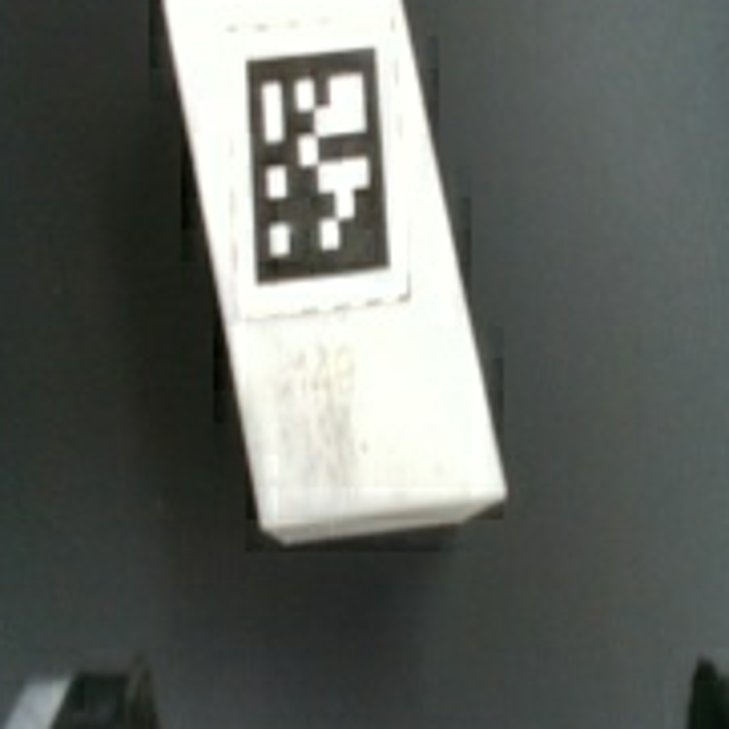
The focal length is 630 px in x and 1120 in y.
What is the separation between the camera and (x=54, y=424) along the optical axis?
125 mm

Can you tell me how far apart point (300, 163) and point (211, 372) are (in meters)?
0.043

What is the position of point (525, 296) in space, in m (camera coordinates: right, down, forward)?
(0.033, -0.008, 0.130)

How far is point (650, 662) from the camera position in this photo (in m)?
0.123

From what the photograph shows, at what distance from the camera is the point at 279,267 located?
0.300 ft

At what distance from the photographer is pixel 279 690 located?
121mm

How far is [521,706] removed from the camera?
12.1 centimetres

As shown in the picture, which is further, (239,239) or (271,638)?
(271,638)

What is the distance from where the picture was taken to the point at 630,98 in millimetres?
135

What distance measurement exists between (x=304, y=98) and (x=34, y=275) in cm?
6.7

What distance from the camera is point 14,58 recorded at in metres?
0.133

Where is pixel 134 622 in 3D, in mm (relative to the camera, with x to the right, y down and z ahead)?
(-43, 27, 122)

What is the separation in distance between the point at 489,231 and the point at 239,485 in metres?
0.058

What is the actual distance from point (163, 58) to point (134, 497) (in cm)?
5.1

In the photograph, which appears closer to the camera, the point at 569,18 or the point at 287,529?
the point at 287,529

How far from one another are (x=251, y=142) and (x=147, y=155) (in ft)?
0.155

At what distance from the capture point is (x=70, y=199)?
130 millimetres

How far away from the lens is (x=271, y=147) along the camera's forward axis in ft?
0.307

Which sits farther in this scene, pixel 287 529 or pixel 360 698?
pixel 360 698

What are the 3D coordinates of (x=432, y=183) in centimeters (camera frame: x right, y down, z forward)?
(1.0, -1.5, 9.4)

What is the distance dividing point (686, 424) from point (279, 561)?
0.083 m
